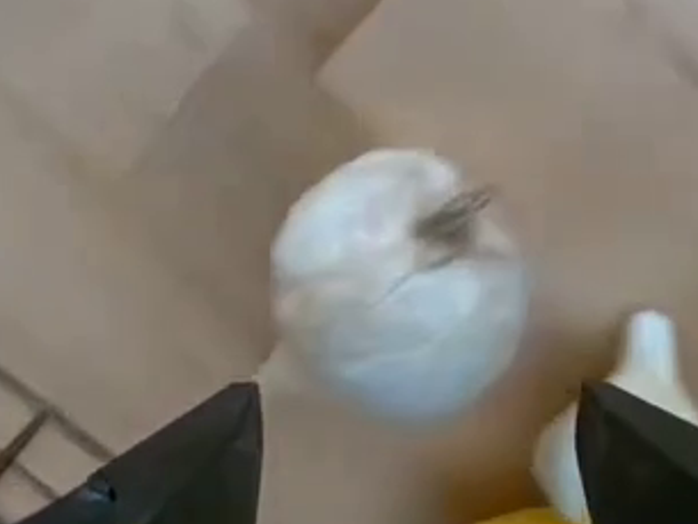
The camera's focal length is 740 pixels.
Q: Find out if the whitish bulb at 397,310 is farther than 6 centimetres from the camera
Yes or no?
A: Yes
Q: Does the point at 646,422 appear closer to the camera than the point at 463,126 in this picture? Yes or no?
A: Yes
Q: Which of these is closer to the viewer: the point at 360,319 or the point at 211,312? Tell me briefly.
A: The point at 360,319 is closer to the camera.
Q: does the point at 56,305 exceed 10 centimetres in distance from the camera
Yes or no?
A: Yes
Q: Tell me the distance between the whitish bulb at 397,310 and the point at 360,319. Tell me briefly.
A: Somewhere around 0.6 centimetres.
